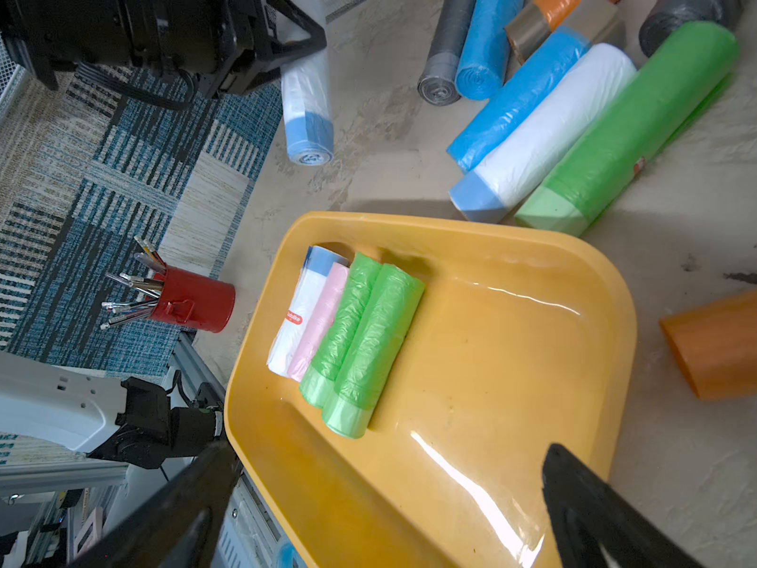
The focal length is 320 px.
Question: From the camera's view, which way, left or right, would the gripper need to slide to meet the blue roll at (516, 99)?
Answer: Right.

Question: If the image were cropped to keep only x < width / 2, would the blue roll be cut out?
Answer: Yes.

